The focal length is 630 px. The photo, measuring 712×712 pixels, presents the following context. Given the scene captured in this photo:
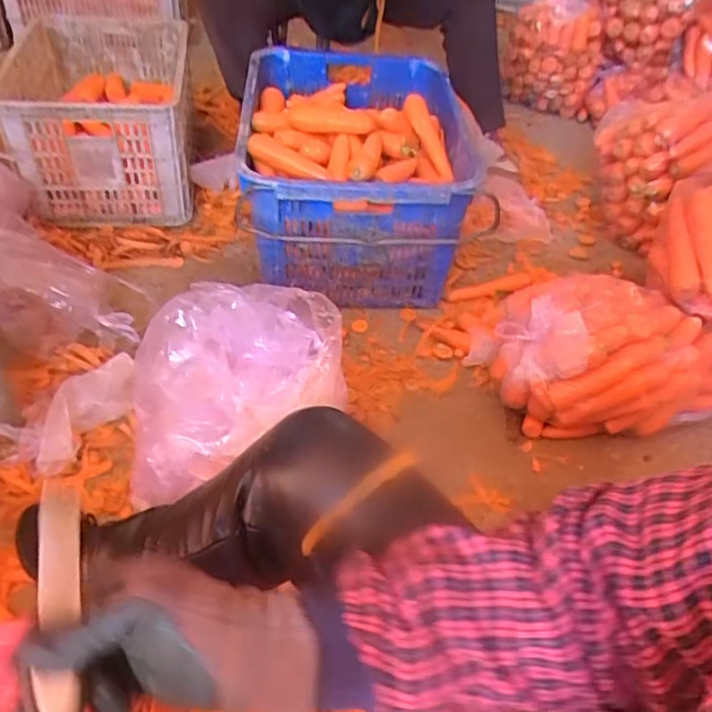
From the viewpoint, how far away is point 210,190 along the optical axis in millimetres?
1441

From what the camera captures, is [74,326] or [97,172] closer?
[74,326]

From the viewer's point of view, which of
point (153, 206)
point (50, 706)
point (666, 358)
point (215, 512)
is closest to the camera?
point (50, 706)

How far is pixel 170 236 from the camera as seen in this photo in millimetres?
1351

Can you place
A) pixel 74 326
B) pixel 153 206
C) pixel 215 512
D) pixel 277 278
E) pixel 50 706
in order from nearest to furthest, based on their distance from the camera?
pixel 50 706 < pixel 215 512 < pixel 74 326 < pixel 277 278 < pixel 153 206

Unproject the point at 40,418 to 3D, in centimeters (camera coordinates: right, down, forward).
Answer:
(-48.2, 9.6, 96.7)

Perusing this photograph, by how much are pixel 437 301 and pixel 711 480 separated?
0.965m

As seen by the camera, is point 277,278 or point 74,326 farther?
point 277,278

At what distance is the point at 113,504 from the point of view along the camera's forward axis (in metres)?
0.884

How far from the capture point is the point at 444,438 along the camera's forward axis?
1042 millimetres

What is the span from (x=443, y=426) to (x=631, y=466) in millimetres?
317

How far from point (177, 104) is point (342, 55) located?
1.651ft

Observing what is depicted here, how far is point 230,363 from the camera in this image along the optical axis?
0.793m

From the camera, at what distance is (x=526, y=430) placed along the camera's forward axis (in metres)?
1.023

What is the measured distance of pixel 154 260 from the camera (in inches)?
52.12

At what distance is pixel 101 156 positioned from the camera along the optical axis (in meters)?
1.310

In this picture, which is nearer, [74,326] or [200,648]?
[200,648]

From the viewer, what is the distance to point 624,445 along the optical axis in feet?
3.366

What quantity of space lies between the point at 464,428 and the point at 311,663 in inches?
30.37

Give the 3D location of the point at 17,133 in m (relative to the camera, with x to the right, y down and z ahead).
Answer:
(-0.646, -0.423, 1.237)

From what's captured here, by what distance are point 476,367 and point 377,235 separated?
11.52 inches

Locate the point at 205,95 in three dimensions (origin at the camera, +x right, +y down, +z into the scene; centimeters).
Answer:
(-41.4, -71.6, 178.1)

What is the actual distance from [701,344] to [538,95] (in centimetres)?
140.3
